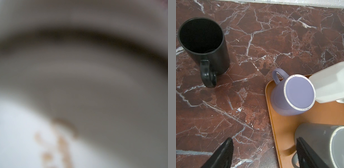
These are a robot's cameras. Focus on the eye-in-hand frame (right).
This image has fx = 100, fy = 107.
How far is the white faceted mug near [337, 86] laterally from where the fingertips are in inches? Right by 6.1 in.
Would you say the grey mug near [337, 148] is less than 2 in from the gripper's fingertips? No.
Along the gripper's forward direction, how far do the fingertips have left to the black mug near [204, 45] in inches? About 8.4 in.
